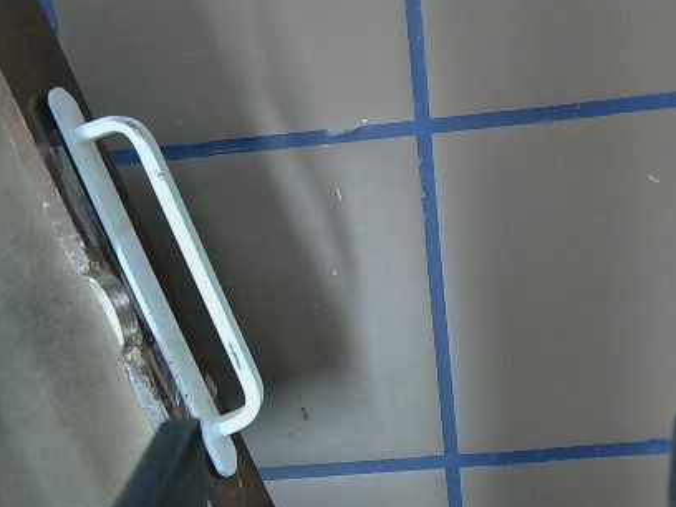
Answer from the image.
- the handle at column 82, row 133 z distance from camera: 36.2 centimeters.
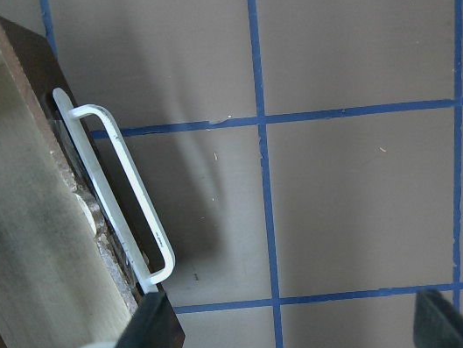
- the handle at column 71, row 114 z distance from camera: 34.0 centimeters.
